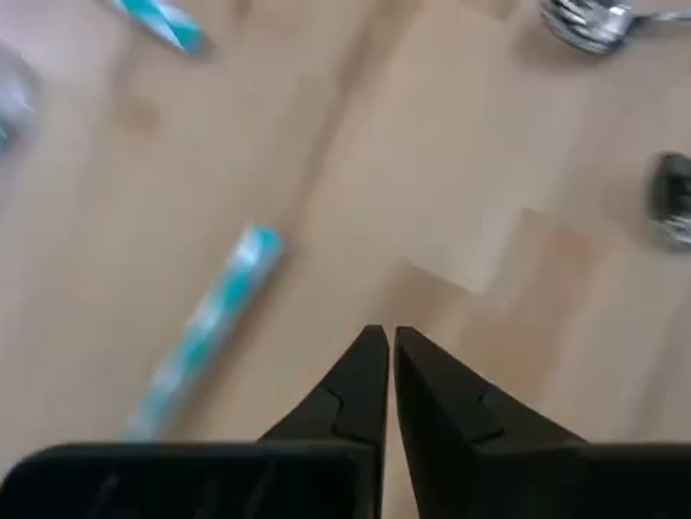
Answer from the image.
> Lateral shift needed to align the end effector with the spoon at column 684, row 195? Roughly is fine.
141mm to the right
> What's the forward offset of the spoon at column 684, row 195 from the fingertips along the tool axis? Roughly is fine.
about 110mm
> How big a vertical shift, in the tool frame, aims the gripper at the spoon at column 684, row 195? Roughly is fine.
13mm up
